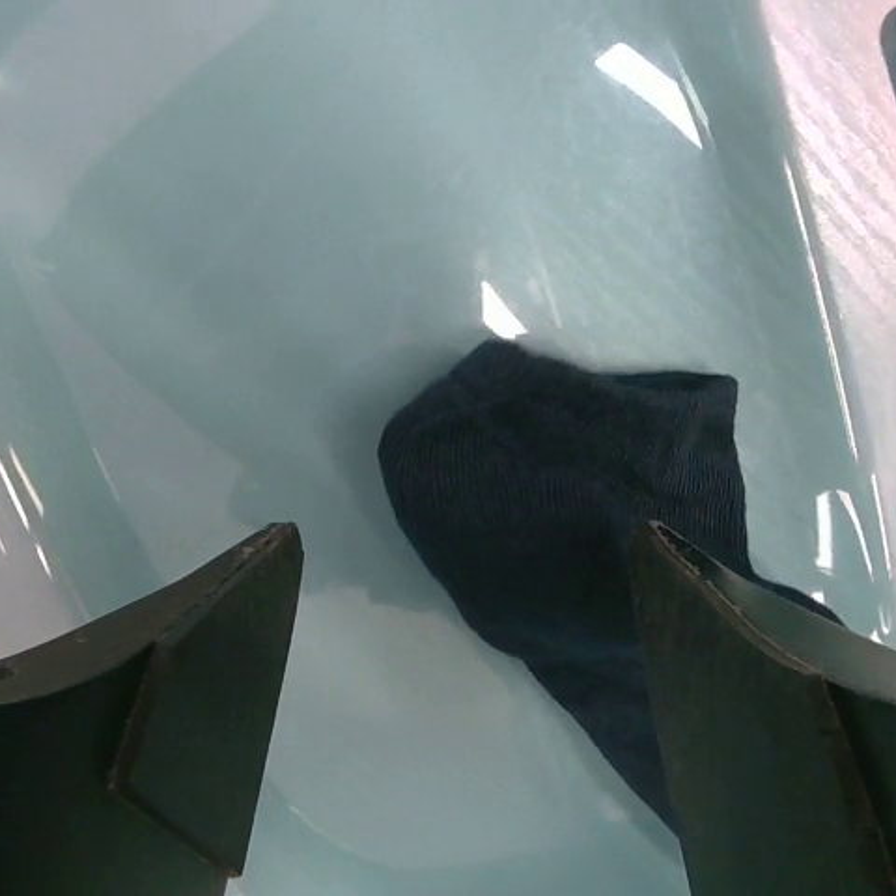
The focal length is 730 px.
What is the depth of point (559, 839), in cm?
19.3
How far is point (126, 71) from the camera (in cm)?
14.9
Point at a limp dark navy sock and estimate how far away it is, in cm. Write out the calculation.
Pixel: (579, 504)
Endpoints: (507, 652), (734, 427)
Span in pixels = √((734 - 507)² + (652 - 427)²) = 320 px
Actual span ≈ 7.2 cm
Depth = focal length × actual span / span in pixels = 730 × 7.2 / 320 = 16.4 cm
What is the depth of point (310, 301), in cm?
16.1
